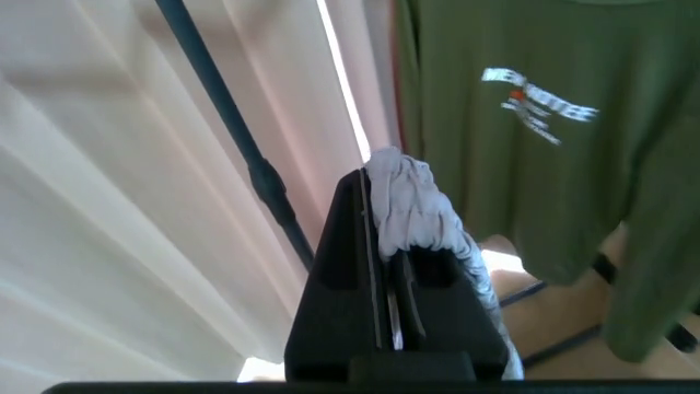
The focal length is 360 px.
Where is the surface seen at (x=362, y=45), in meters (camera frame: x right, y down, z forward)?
(0.024, -0.208, 0.484)

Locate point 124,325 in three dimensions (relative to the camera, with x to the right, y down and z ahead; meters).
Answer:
(-0.455, 0.268, 0.718)

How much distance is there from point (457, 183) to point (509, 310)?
593 millimetres

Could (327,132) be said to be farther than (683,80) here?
Yes

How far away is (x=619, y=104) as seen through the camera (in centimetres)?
38.2

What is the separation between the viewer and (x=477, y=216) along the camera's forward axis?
0.686 metres

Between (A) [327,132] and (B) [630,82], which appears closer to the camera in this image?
(B) [630,82]

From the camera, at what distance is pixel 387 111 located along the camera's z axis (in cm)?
57.9

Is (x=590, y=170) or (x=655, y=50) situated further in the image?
(x=590, y=170)

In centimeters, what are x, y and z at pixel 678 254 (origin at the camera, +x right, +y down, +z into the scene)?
(41.8, 7.4, 43.0)

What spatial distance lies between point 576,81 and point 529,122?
3.41 inches

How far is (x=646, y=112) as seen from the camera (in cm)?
36.5

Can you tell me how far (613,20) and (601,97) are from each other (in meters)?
0.085

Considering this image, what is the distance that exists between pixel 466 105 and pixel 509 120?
0.218 feet

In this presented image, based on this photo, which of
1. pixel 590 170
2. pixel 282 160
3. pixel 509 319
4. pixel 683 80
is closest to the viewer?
pixel 683 80

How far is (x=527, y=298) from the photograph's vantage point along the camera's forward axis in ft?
3.467

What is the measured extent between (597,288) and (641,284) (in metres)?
0.638

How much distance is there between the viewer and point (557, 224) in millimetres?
548

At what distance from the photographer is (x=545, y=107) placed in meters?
0.449

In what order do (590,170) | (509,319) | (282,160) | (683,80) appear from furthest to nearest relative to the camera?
(509,319) > (282,160) > (590,170) > (683,80)

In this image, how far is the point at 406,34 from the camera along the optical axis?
1.692ft

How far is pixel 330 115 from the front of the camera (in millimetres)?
586

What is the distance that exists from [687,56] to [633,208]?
190 millimetres
